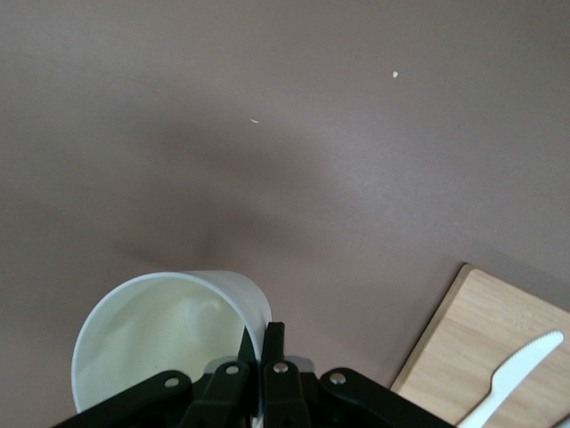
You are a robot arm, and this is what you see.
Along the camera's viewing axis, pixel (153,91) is 30 cm out.
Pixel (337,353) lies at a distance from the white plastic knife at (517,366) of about 16 cm.
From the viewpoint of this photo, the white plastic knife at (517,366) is 31 cm away.
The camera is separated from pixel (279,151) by 31 cm.
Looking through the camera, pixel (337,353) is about 33 cm away.
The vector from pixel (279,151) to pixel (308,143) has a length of 3 cm.
